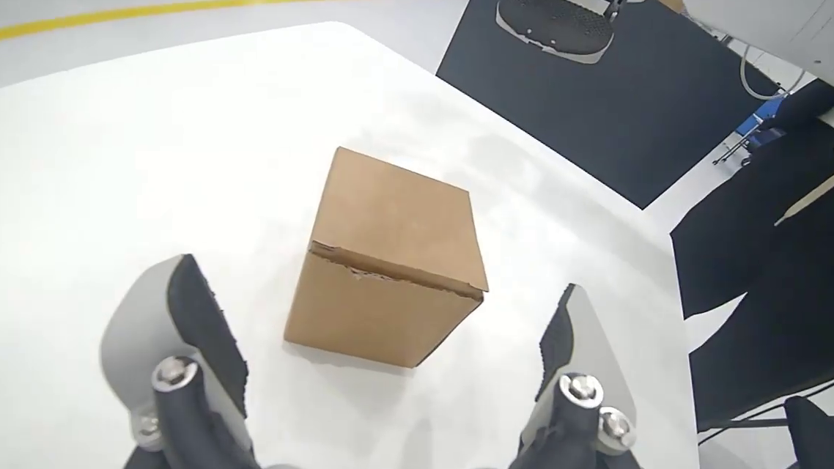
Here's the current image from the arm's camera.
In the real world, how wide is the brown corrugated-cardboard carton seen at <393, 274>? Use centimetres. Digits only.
8.1
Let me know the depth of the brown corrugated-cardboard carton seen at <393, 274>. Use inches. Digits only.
6.2
